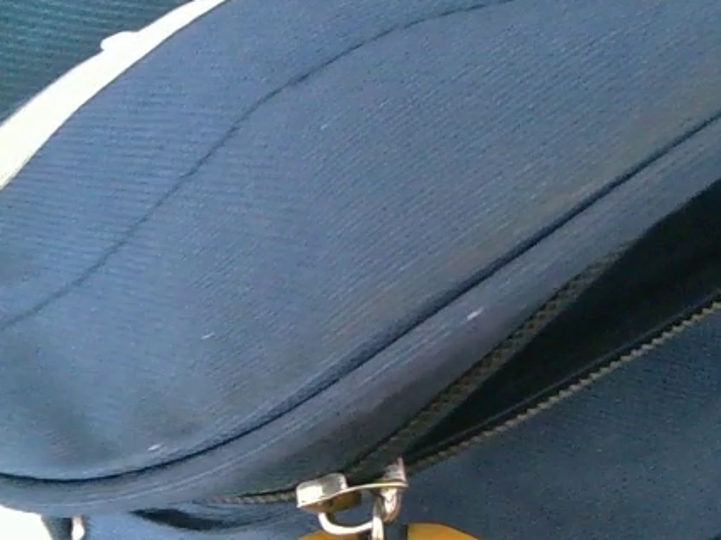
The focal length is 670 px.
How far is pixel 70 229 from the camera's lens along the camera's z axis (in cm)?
11.8

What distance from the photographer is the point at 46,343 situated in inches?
4.41

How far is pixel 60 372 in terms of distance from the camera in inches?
4.36

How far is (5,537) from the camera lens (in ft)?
1.061

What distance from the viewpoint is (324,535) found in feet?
0.275

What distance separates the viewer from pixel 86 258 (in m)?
0.116
